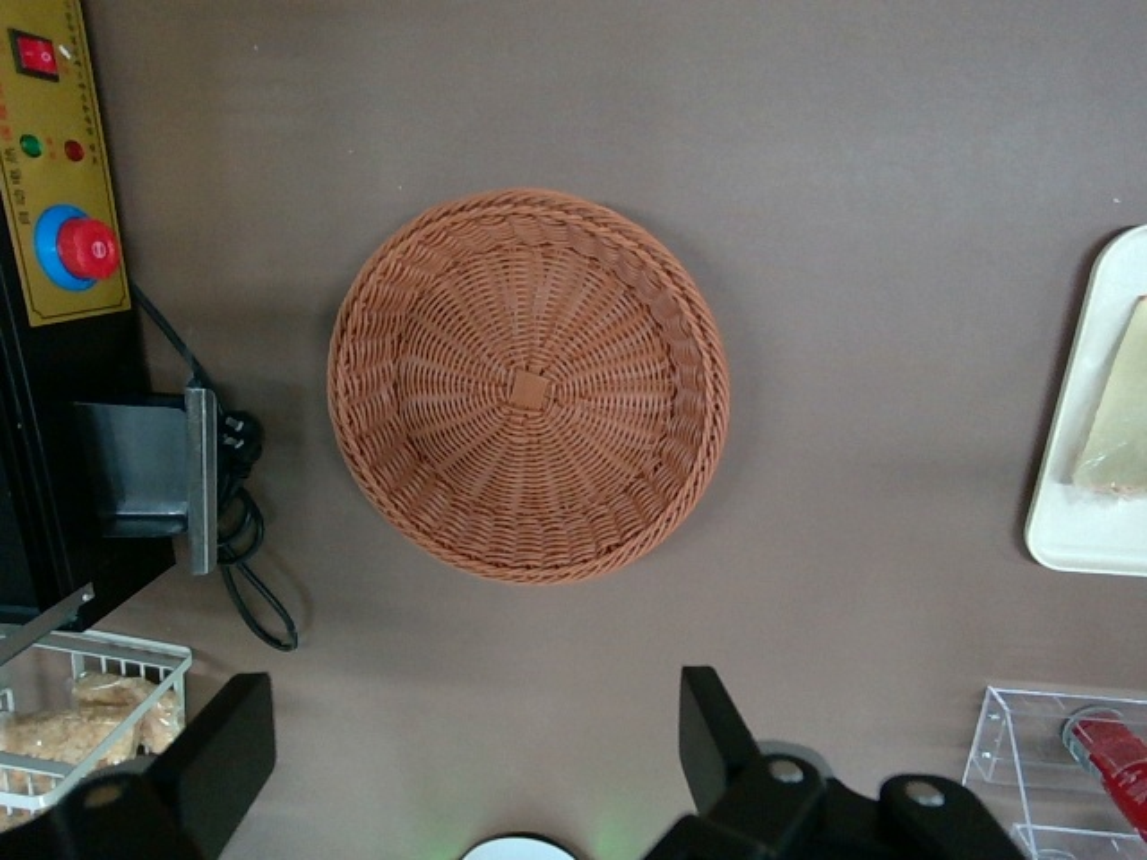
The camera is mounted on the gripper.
The estimated width of the basket at pixel (527,371) is 29 cm.
The z-distance from the camera to the basket at pixel (527,371) is 54 cm.
The tray at pixel (1081,533) has a depth from the camera of 55 cm.
